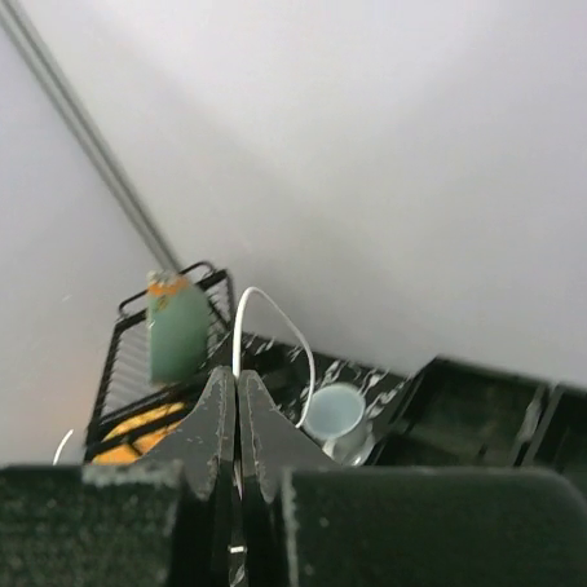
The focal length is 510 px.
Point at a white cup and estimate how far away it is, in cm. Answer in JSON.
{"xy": [336, 420], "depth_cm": 67.5}
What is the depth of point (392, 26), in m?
0.42
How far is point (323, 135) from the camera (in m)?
0.54
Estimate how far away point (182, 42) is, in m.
0.57
